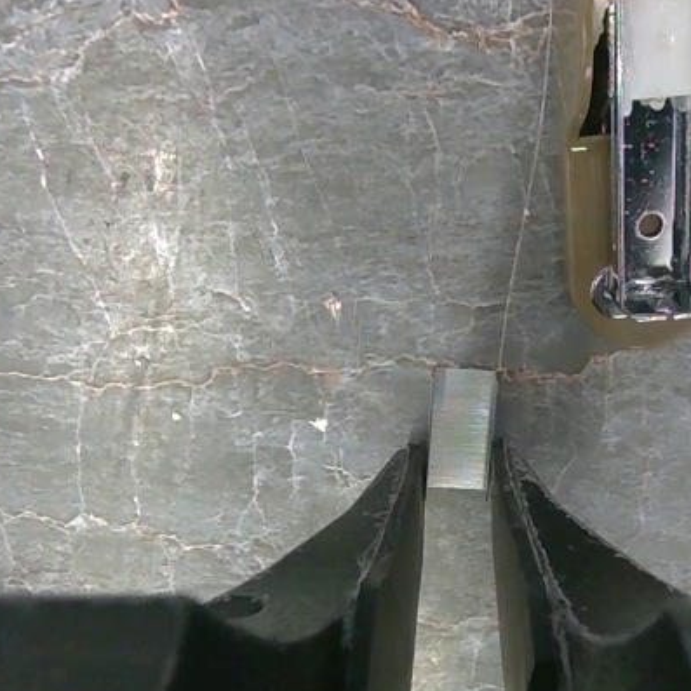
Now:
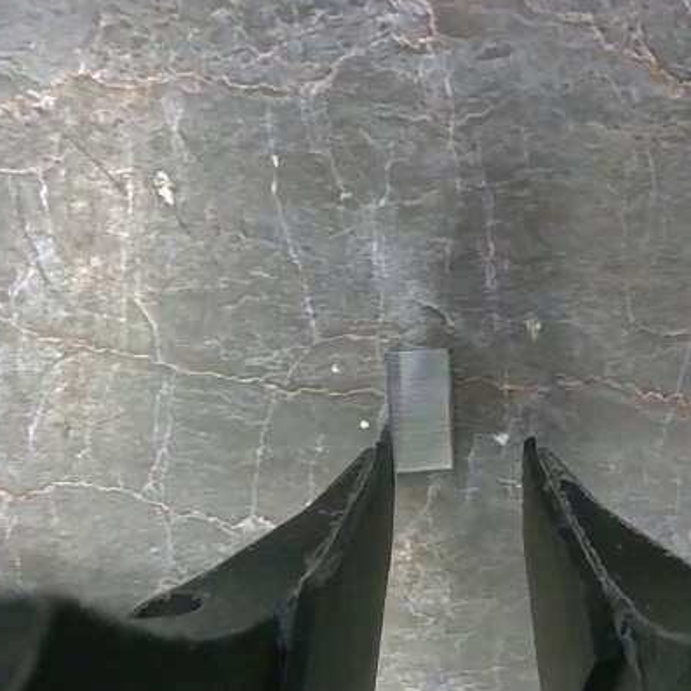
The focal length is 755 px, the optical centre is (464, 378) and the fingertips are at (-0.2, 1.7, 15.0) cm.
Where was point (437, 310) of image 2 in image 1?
[230, 296]
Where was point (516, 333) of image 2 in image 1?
[315, 314]
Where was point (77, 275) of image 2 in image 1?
out of view
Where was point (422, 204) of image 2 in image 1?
[195, 187]
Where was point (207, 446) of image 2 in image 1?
[26, 446]
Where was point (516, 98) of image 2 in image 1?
[274, 67]
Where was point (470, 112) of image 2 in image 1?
[229, 86]
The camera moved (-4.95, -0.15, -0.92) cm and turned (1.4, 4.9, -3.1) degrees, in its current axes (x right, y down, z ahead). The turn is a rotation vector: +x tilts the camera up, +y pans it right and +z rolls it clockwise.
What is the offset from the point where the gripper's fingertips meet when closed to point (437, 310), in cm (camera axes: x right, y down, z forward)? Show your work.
In image 1: (230, 296)
Lens distortion: small
Without the rotation = (230, 296) rotated by (-1.4, -4.9, 3.1) degrees = (162, 298)
Disparity in x = 162 - 437 = -275 px
Pixels from centre = 162 - 464 = -302 px
Depth = (focal length * move right - pixels from centre * move ahead) / disparity = (755 * (-4.95) - (-302) * (-0.92)) / (-275) = (-3737.25 - 277.84) / (-275) = -4015.09 / (-275) = 14.6 cm
Right of the camera = (x - centre x) * depth / focal length = (437 - 464) * 14.6 / 755 = -0.5 cm
Down from the camera = (y - centre y) * depth / focal length = (310 - 378) * 14.6 / 755 = -1.3 cm
From the fingertips = (right, down, depth) - fingertips = (-0.5, -1.3, 14.6) - (-0.2, 1.7, 15.0) = (-0.3, -3.0, -0.4) cm
Is that point where the fingertips would close? no
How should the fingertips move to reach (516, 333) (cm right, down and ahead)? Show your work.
In image 1: (315, 314)
Lens distortion: small
Without the rotation = (315, 314) rotated by (-1.4, -4.9, 3.1) degrees = (250, 322)
Disparity in x = 250 - 516 = -266 px
Pixels from centre = 250 - 464 = -214 px
Depth = (focal length * move right - pixels from centre * move ahead) / disparity = (755 * (-4.95) - (-214) * (-0.92)) / (-266) = (-3737.25 - 196.88) / (-266) = -3934.13 / (-266) = 14.8 cm
Right of the camera = (x - centre x) * depth / focal length = (516 - 464) * 14.8 / 755 = 1.0 cm
Down from the camera = (y - centre y) * depth / focal length = (333 - 378) * 14.8 / 755 = -0.9 cm
From the fingertips = (right, down, depth) - fingertips = (1.0, -0.9, 14.8) - (-0.2, 1.7, 15.0) = (1.2, -2.6, -0.2) cm
Is that point where the fingertips would close? no
